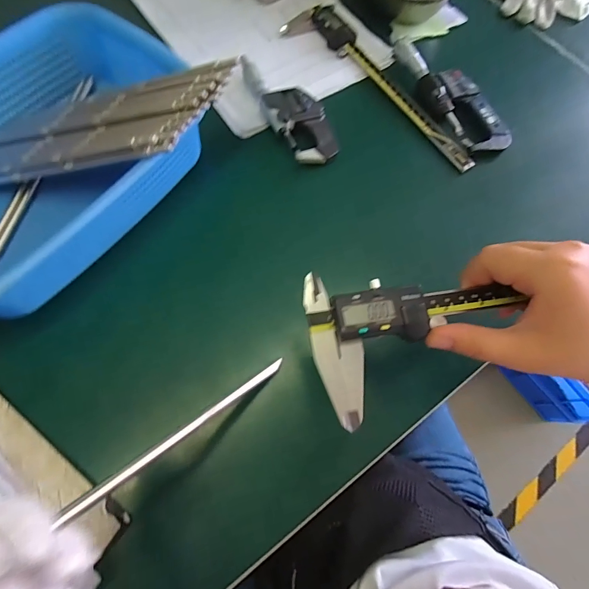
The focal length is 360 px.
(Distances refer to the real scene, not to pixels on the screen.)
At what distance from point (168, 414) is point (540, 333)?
0.28 metres

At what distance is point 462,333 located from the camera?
0.22 m

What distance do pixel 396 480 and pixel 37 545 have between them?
298mm

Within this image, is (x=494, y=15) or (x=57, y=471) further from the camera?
(x=494, y=15)

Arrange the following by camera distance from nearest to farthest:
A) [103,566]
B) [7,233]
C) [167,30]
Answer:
[103,566]
[7,233]
[167,30]

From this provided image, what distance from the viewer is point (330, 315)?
8.99 inches

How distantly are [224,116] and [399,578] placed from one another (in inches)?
18.35

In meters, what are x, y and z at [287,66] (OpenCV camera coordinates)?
(-0.009, -0.265, 0.418)

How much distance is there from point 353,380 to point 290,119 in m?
0.28

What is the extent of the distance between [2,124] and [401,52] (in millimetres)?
429

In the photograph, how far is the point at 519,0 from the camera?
44.4 cm

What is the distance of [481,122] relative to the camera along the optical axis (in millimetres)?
382

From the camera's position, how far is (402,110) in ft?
1.30

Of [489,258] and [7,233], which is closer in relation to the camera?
[489,258]

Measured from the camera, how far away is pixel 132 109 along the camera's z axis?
1.025 ft

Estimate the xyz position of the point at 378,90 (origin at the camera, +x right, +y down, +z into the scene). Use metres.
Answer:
(0.094, -0.228, 0.405)

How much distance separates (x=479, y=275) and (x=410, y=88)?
10.56 inches

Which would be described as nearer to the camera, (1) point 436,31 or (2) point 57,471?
(2) point 57,471

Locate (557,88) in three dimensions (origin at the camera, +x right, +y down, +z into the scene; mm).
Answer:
(332, -261, 463)

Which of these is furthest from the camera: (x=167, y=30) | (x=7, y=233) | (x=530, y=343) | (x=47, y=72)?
(x=167, y=30)

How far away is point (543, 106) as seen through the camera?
0.48 meters

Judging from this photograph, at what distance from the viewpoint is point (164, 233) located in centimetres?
34.7

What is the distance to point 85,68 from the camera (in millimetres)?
381
